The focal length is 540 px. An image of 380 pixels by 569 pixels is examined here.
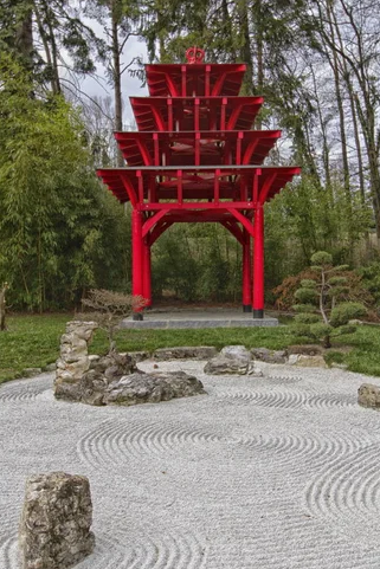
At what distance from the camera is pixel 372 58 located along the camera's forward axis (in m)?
14.4

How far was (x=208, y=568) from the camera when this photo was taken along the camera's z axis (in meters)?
1.84

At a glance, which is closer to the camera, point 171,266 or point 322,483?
point 322,483

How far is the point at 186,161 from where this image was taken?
8.66 meters

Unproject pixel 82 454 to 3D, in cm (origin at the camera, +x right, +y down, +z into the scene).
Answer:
(-59, 94, 300)

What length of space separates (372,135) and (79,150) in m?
8.60

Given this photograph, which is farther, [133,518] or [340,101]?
[340,101]

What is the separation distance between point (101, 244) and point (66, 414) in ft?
20.3

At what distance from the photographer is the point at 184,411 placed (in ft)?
12.8

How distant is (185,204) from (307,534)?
6062mm

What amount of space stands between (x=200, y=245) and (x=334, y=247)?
262cm

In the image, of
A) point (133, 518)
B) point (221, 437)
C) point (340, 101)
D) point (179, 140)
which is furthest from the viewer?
point (340, 101)

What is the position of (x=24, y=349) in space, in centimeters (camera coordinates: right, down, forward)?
(-182, 71, 594)

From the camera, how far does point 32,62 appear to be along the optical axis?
1216 centimetres

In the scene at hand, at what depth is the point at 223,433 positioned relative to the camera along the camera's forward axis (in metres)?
3.40

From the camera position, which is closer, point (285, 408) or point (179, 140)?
point (285, 408)

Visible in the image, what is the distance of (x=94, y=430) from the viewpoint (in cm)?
347

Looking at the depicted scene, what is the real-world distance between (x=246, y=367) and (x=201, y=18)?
7971 millimetres

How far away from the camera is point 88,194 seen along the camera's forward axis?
390 inches

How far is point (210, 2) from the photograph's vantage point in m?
10.3

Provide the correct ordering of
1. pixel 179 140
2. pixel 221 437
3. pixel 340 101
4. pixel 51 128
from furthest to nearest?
pixel 340 101
pixel 51 128
pixel 179 140
pixel 221 437

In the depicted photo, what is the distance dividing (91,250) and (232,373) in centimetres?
501

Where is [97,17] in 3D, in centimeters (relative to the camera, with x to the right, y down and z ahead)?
(-244, -706, 1415)
